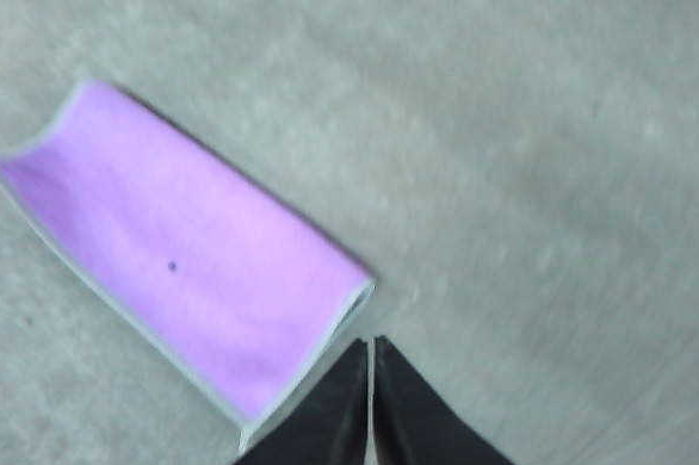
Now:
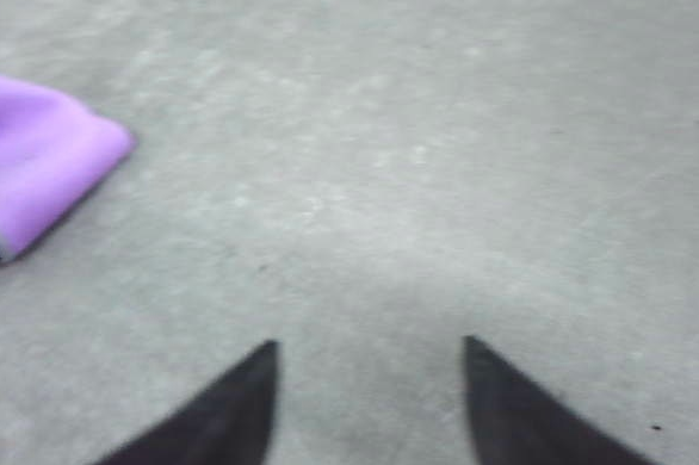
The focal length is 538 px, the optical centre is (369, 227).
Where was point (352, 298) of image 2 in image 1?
hidden
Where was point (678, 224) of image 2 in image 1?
out of view
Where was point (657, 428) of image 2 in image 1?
out of view
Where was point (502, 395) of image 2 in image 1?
on the gripper
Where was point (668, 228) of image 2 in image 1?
out of view
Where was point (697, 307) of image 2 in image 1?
out of view
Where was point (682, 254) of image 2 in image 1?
out of view
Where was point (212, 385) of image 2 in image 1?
on the gripper
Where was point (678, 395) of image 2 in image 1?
out of view
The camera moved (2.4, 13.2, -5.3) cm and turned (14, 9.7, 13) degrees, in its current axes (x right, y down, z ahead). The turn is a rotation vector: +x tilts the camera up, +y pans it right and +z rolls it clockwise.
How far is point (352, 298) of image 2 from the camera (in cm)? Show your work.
Match in image 1: hidden, so can't triangulate
Depth ≈ 34.0 cm
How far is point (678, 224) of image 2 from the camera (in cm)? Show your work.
Match in image 1: out of view, so can't triangulate
Depth ≈ 37.1 cm
